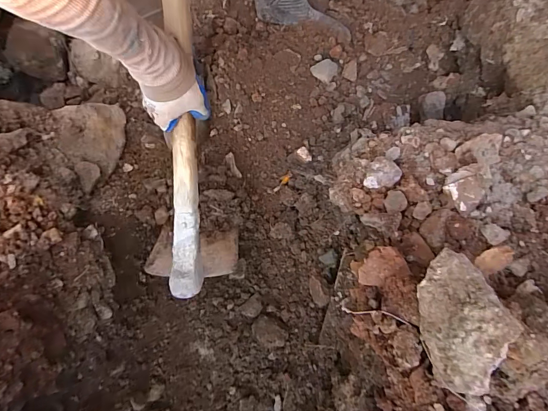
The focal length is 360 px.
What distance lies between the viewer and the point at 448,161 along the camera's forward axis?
607 millimetres

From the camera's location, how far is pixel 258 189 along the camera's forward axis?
32.91 inches

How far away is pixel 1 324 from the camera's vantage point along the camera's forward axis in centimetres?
50.5

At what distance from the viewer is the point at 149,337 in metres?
0.718

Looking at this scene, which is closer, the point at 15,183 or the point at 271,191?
the point at 15,183

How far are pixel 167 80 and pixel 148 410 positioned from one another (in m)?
0.578

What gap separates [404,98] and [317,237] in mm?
470

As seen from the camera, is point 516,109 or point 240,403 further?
point 516,109

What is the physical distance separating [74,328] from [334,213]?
0.504m

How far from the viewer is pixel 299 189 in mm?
803

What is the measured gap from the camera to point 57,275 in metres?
0.613

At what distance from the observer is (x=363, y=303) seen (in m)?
0.515

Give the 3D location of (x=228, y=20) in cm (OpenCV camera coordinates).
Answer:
(-12.0, -50.7, 97.5)

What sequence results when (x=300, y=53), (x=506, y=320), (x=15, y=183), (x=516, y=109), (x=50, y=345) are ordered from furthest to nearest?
(x=300, y=53), (x=516, y=109), (x=15, y=183), (x=50, y=345), (x=506, y=320)

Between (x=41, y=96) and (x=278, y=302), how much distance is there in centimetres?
82.8

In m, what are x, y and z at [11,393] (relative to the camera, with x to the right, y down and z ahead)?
(-0.332, 0.238, 0.494)

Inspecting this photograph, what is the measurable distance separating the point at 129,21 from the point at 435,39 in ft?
2.905

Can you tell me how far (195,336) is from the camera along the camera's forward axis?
720 millimetres

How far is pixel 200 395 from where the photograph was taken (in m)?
0.681

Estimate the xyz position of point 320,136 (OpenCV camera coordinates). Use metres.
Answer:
(0.115, -0.169, 0.862)

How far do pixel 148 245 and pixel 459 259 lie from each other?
60.7 cm

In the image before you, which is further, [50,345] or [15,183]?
[15,183]

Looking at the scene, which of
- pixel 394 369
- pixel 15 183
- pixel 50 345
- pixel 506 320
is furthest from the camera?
pixel 15 183
